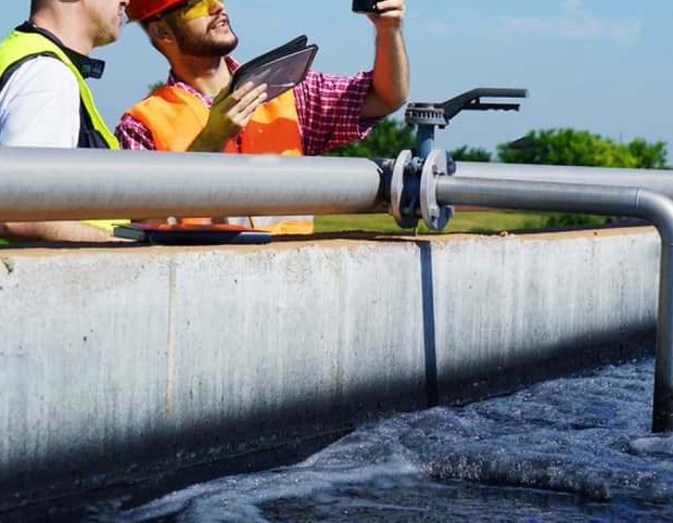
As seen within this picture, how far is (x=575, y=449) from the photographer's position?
4.34m

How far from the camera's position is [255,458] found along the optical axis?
4026 millimetres

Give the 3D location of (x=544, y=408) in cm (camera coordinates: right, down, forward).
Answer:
(79, 56, 495)

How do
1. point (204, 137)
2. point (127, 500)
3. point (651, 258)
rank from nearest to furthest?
point (127, 500) → point (204, 137) → point (651, 258)

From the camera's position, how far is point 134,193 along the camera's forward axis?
147 inches

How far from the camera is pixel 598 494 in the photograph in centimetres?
396

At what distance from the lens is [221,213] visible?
13.6ft

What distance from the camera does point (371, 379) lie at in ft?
14.6

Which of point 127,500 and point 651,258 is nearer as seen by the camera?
point 127,500

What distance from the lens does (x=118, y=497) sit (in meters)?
3.58

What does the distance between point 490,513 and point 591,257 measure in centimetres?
226

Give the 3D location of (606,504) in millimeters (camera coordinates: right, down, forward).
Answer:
(800, 720, 3874)

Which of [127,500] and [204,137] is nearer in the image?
[127,500]

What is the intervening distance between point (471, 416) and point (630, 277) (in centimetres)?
174

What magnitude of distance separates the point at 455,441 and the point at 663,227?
98cm

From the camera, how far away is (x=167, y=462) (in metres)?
3.73

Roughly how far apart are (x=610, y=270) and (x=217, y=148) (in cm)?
228

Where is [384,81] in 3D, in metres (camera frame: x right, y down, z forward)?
(0.19, -0.72, 5.24)

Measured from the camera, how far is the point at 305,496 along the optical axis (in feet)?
12.5

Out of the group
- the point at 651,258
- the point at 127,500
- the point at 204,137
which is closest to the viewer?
the point at 127,500

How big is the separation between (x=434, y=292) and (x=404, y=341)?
249mm

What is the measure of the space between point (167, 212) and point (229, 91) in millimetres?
573
